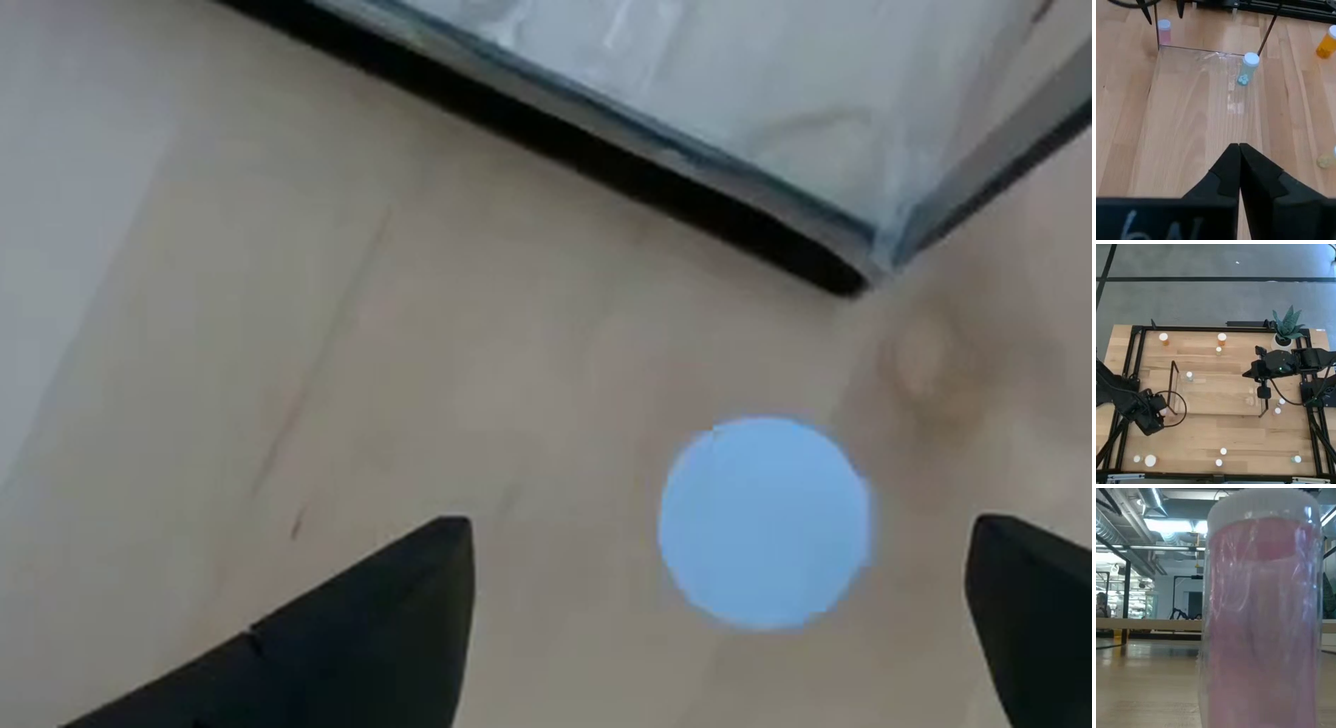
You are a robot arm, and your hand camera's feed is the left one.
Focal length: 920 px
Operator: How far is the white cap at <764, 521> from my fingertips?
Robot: Something like 0.8 cm.
